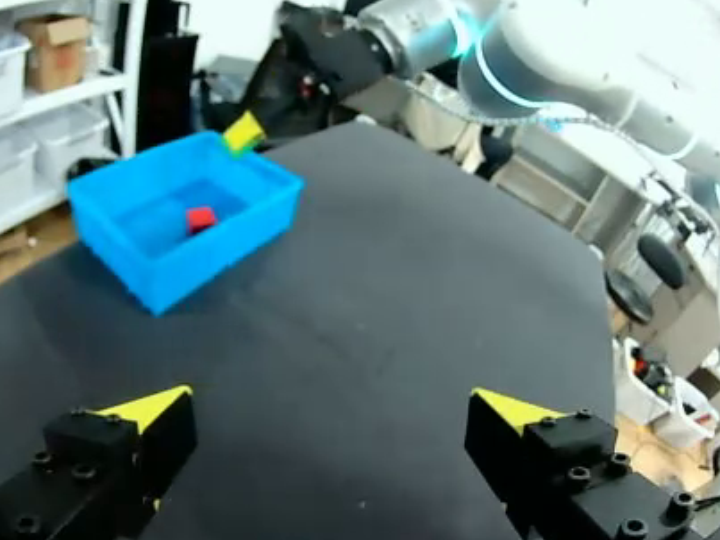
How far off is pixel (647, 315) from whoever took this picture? 50.0 inches
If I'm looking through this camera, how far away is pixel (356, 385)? 13.4 inches
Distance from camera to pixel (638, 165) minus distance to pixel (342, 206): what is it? 68.8 inches
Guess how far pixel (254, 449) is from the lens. 10.3 inches
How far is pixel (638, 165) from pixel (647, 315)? 69.0 inches
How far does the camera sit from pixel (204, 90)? 54.4 inches
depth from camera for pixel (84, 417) 2.7 inches
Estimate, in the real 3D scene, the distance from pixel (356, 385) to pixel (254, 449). 4.5 inches
